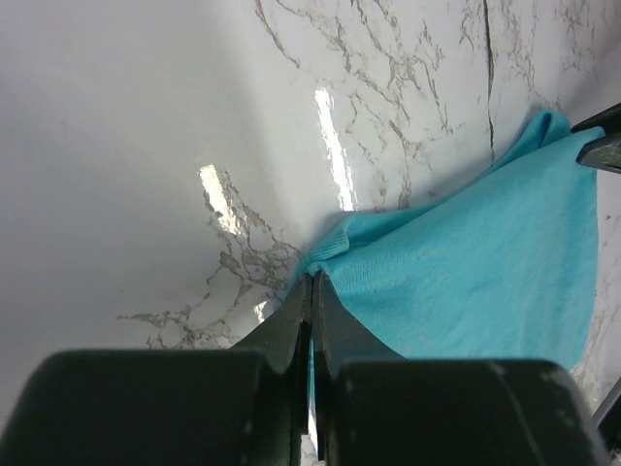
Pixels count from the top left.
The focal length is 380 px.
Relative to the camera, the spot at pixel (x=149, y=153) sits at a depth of 11.2 centimeters.
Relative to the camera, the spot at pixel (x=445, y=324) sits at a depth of 20.2 centimeters.
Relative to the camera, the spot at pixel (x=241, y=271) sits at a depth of 13.9 centimeters.
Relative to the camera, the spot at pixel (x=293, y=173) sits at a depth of 14.2 centimeters.
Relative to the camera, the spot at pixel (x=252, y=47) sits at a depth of 12.1 centimeters.
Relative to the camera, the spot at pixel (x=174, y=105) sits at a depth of 11.2 centimeters.
